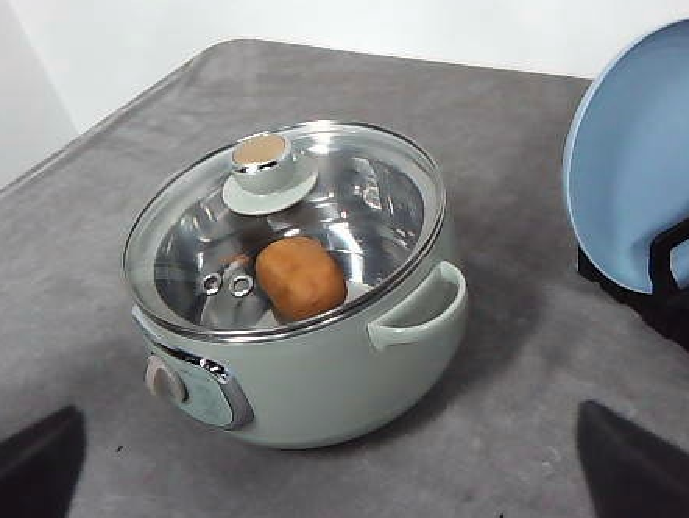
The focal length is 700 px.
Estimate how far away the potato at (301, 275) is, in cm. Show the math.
Actual size ≈ 5.5 cm
Opposite edges: (268, 295), (330, 259)
Size in pixels = √((330 − 268)² + (295 − 259)²) = 72 px
Distance from the camera = focal length × actual size / size in pixels = 700 × 5.5 / 72 = 53.5 cm
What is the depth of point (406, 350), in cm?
45.4
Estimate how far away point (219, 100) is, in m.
0.983
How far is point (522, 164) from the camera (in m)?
0.720
